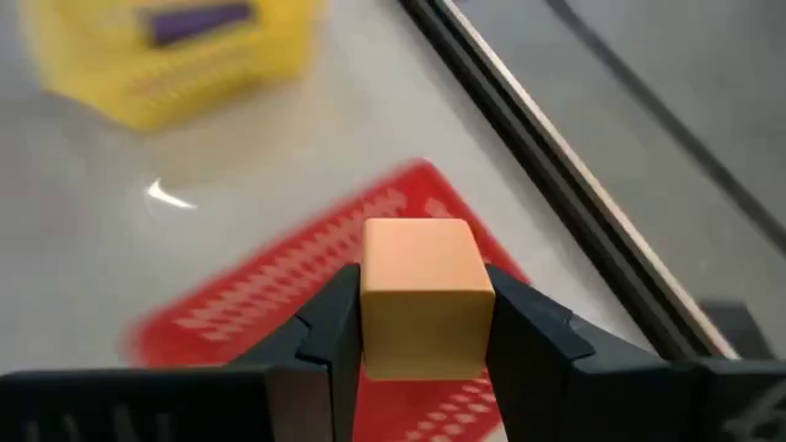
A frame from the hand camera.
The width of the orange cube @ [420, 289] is 0.03 meters.
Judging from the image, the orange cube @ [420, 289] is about 0.04 meters long.
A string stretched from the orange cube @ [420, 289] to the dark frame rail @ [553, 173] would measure 0.19 meters.
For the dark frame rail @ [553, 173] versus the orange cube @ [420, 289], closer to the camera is the orange cube.
